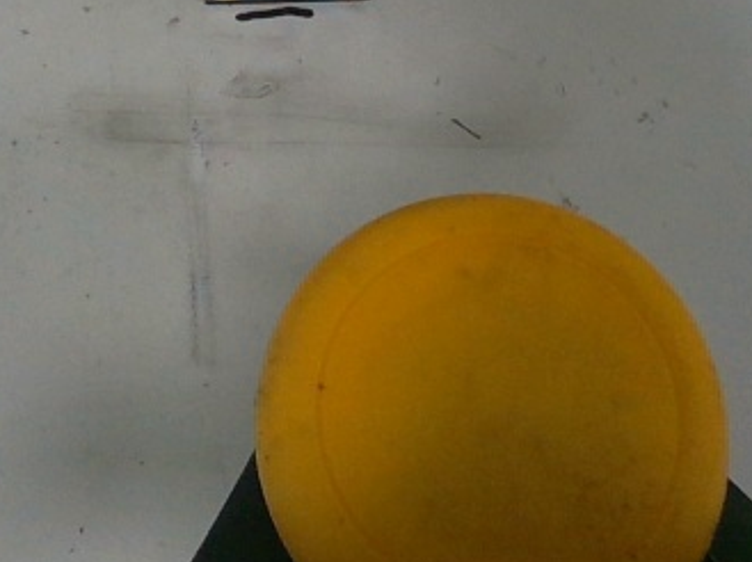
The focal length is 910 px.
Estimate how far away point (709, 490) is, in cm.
6.8
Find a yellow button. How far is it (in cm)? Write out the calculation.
Pixel: (494, 419)
Endpoints: (259, 436), (725, 436)
Apparent size = 725 - 259 = 466 px
True size ≈ 3.6 cm
Distance from the camera = focal length · true size / apparent size = 910 · 3.6 / 466 = 7.0 cm
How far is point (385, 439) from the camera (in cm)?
6.8
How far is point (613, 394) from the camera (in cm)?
6.9
